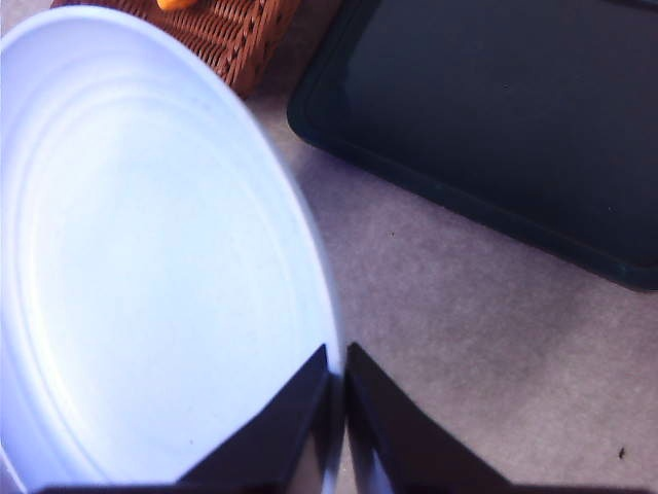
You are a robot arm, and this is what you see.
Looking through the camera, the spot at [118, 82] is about 150 mm away.
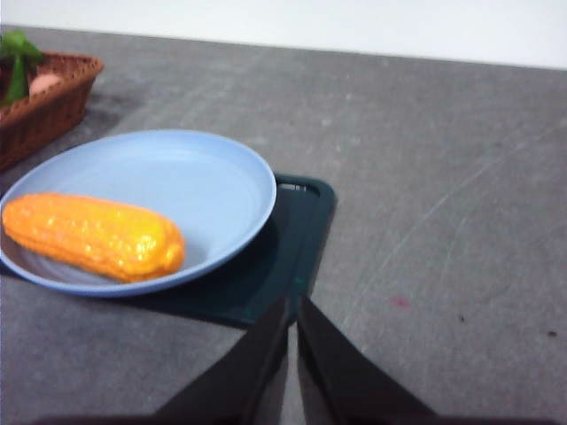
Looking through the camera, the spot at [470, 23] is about 626 mm away.
